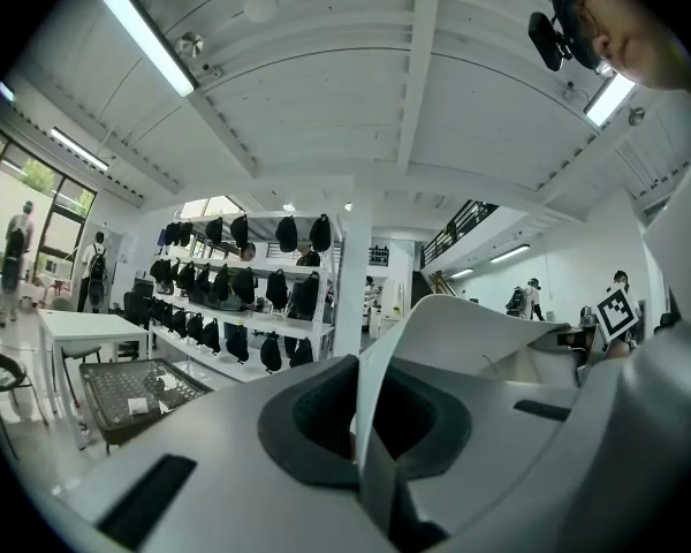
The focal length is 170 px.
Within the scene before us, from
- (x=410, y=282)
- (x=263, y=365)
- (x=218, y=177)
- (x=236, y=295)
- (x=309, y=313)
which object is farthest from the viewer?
(x=410, y=282)

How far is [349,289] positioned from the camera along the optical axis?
1.567 m

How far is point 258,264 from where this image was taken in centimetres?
117.8

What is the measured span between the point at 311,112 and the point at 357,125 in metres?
0.449

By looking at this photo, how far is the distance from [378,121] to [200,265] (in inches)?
80.82

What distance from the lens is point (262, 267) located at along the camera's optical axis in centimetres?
116.2

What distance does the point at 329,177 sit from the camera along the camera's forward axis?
183.3cm

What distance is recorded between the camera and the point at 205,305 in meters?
1.400

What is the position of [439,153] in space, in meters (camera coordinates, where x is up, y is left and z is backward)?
(1.317, -0.994, -1.476)

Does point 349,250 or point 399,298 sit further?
point 399,298

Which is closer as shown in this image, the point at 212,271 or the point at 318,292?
the point at 318,292

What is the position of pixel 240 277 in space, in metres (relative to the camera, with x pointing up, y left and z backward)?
(-0.006, 0.736, -1.120)

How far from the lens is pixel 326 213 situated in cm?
118.0

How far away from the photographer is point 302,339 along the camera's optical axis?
3.637 feet

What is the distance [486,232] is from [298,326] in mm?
3708

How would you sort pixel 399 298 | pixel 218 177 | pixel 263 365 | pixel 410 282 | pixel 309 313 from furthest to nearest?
1. pixel 399 298
2. pixel 410 282
3. pixel 218 177
4. pixel 263 365
5. pixel 309 313

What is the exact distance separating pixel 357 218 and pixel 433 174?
41.36 inches

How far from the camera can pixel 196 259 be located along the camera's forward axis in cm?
127.7

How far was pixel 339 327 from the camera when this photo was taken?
150.6 centimetres

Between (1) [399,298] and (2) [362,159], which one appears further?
(1) [399,298]

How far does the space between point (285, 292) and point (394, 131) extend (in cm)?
174.5

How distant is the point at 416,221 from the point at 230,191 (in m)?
5.992

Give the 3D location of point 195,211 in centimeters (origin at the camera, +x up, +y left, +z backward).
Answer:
(194.2, 458.8, -419.1)
